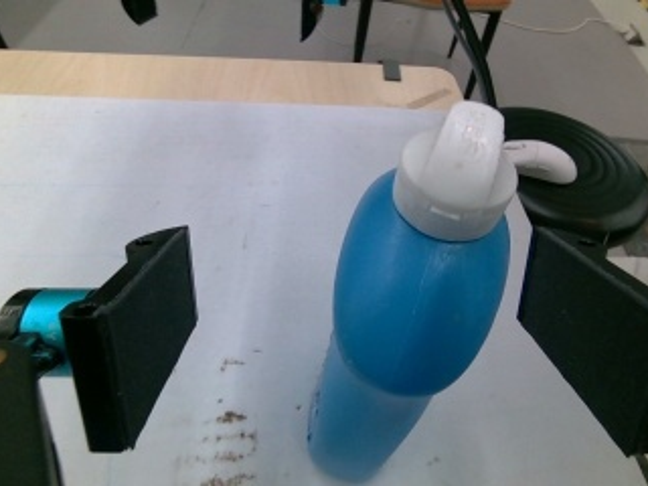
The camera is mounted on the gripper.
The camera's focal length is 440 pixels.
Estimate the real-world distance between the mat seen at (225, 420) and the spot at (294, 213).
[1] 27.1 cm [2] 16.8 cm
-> 2
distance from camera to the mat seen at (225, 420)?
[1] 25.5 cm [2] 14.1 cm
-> 1
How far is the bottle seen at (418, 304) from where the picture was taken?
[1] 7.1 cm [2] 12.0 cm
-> 2
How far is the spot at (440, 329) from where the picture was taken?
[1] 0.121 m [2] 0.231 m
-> 1
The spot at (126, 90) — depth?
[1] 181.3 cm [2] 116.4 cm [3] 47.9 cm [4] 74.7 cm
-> 3
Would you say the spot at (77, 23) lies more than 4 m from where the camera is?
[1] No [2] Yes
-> 1
